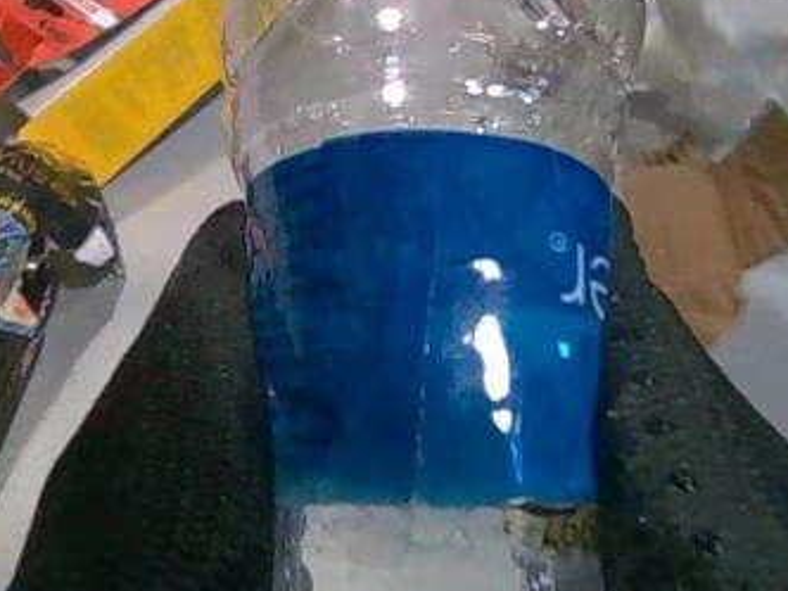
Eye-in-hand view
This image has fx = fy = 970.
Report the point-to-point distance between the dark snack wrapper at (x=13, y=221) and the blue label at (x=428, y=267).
About 7.7 inches apart.

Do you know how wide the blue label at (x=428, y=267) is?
1.0 inches

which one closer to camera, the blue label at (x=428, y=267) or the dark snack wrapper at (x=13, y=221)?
The blue label, by the look of it.

